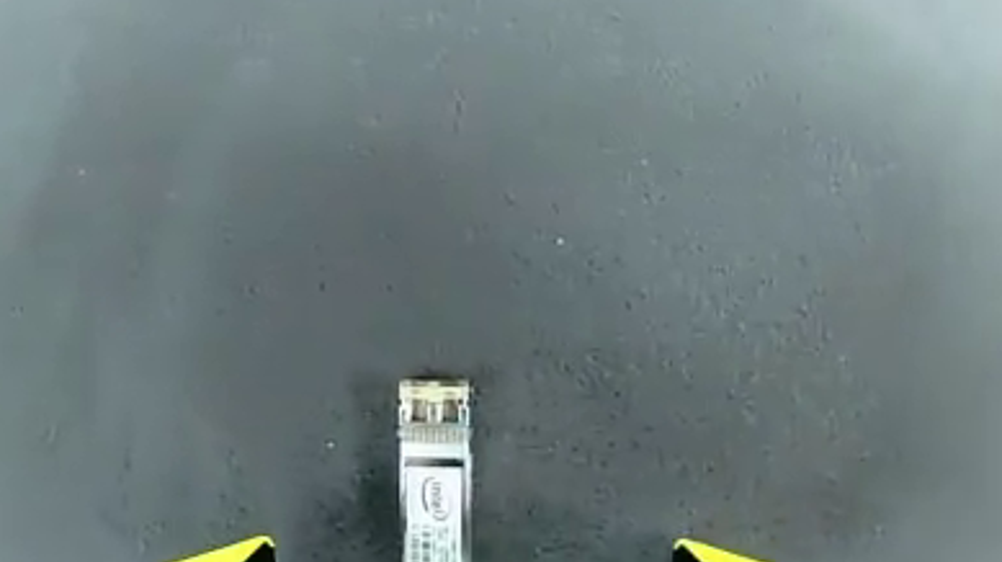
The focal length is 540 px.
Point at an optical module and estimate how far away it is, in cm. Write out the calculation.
Position in the image: (439, 545)
Opposite edges: (400, 515), (469, 513)
Apparent span = √((469 - 400)² + (515 - 513)²) = 69 px
True span ≈ 1.4 cm
Depth = focal length × true span / apparent span = 540 × 1.4 / 69 = 11.0 cm
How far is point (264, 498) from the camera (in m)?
0.111
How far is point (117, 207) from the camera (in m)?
0.123
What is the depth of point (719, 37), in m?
0.120
